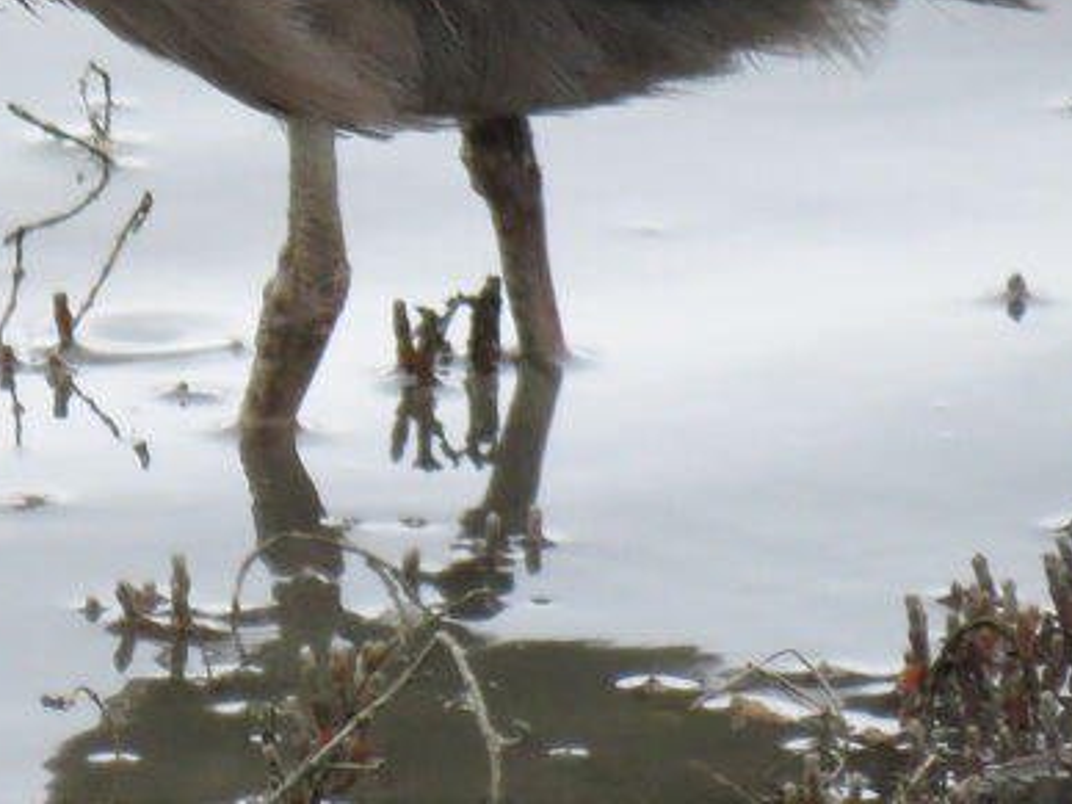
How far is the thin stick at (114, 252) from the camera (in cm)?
1239.8
